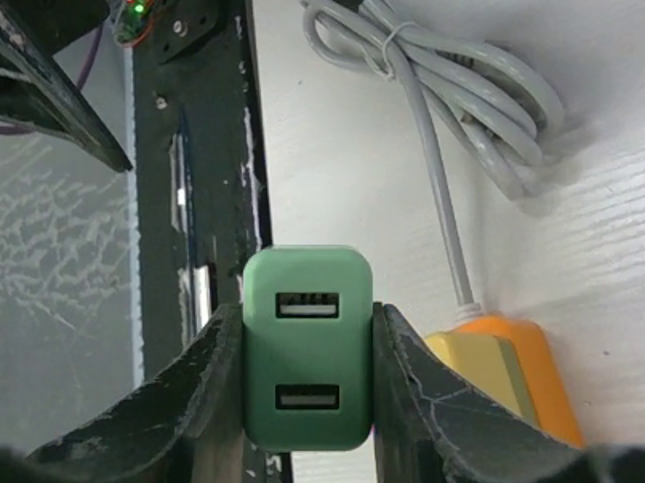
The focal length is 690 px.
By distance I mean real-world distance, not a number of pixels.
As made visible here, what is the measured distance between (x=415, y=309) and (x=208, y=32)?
0.25 m

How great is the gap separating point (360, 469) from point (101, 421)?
0.27m

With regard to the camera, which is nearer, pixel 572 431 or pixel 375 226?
pixel 572 431

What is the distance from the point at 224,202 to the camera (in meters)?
0.43

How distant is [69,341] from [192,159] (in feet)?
0.58

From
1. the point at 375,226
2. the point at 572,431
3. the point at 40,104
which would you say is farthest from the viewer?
the point at 375,226

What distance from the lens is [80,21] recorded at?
24.5 centimetres

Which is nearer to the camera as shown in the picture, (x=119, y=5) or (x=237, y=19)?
(x=237, y=19)

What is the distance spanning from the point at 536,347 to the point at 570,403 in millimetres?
26

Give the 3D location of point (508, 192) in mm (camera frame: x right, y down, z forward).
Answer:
(77, -20, 286)

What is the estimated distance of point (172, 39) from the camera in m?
0.49

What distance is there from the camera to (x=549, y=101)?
0.891 ft

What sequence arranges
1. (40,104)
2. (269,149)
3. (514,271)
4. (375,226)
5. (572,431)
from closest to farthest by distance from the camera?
(40,104)
(572,431)
(514,271)
(375,226)
(269,149)

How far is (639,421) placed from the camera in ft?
0.84

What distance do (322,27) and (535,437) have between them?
1.166 feet

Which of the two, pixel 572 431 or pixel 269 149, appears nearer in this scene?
pixel 572 431

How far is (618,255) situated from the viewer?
0.27 m

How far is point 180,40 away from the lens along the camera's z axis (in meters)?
0.48

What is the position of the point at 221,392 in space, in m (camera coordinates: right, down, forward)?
(-0.014, 0.022, 0.099)

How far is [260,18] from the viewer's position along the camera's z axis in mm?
444

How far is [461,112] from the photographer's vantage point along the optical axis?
28.7cm

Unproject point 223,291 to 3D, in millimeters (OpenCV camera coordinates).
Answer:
(-60, 31, 420)

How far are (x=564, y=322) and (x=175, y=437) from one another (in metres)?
0.23
